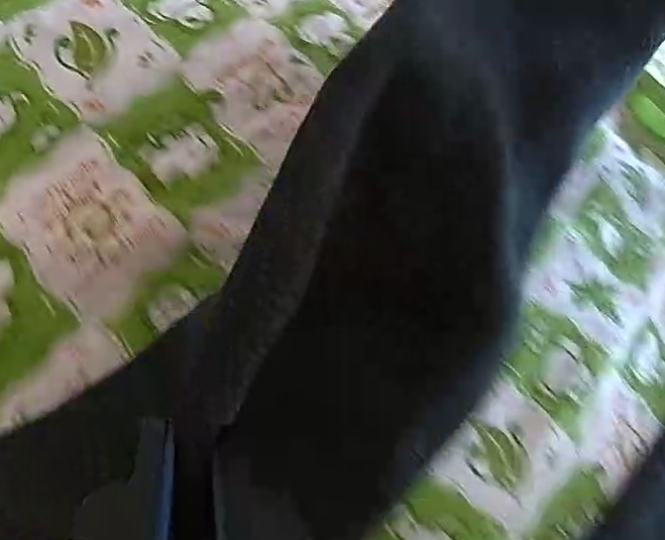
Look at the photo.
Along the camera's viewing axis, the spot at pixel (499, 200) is 7.0 in out.
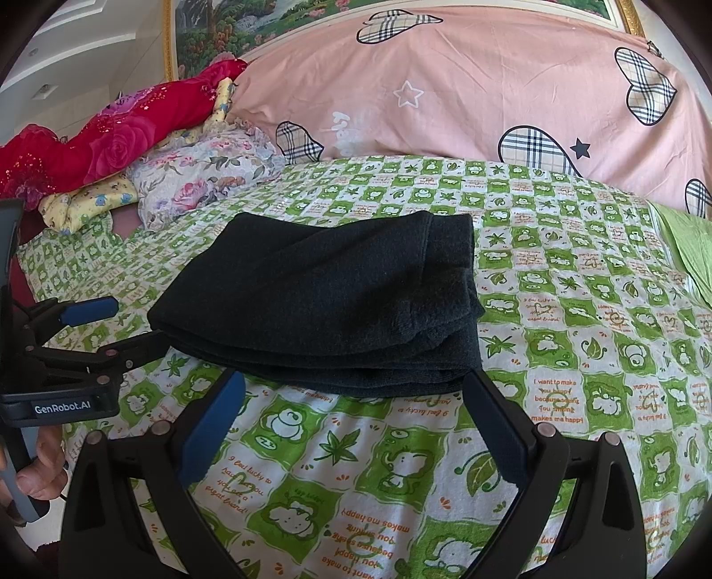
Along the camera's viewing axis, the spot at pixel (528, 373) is 5.6 in out.
